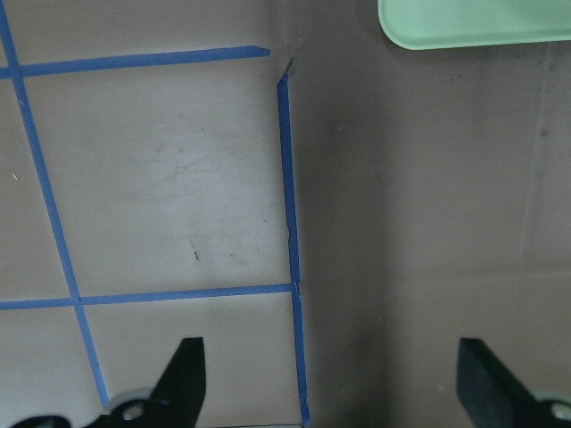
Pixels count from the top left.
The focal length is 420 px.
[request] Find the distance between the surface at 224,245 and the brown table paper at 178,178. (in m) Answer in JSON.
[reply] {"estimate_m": 0.084}
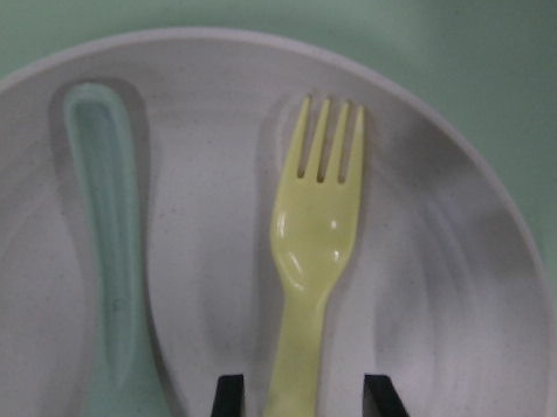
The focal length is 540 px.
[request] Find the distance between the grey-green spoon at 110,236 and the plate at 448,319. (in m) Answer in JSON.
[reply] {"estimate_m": 0.110}
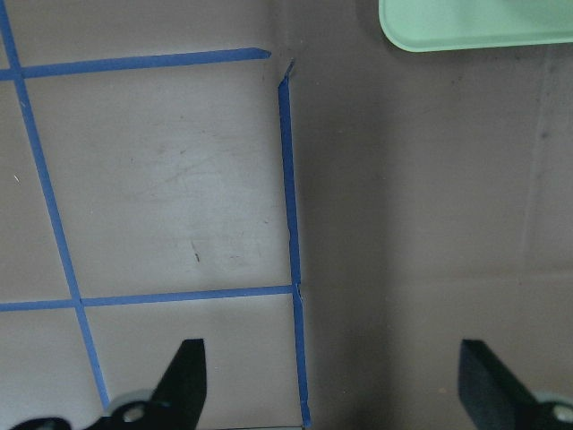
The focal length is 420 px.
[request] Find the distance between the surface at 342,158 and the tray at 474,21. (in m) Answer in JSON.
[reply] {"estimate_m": 0.166}
